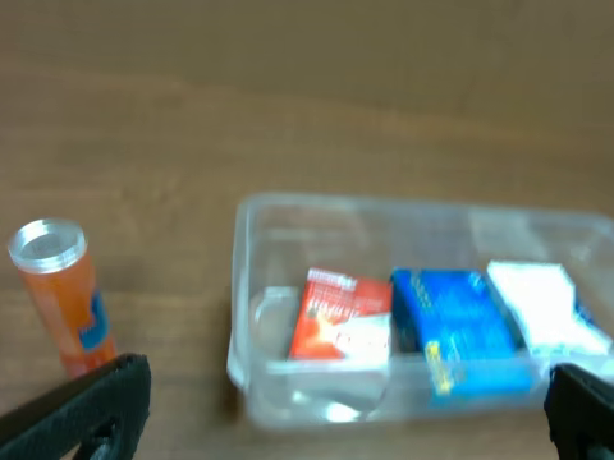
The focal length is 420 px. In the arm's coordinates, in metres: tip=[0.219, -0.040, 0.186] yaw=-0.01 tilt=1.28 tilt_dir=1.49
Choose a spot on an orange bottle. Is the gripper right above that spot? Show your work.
Orange bottle: pixel (47, 244)
Spot straight below the gripper: below the image
Offset right in the image: about -0.119 m
Offset up in the image: about 0.081 m
Image right, in the arm's axes = (cos(yaw), sin(yaw)) = (cos(-0.01), sin(-0.01)) = (1.000, -0.010)
Image up, in the arm's axes = (-sin(yaw), cos(yaw)) = (0.010, 1.000)
Move = offset right * image right + offset up * image up = -0.119 * (1.000, -0.010) + 0.081 * (0.010, 1.000) = (-0.118, 0.082) m
New position = tip + move = (0.219, -0.040) + (-0.118, 0.082) = (0.101, 0.042) m
Distance to move = sqrt((-0.118)^2 + 0.082^2) = 0.144 m
Lined up (within 0.02 m)? 0.144 >= 0.02, so no
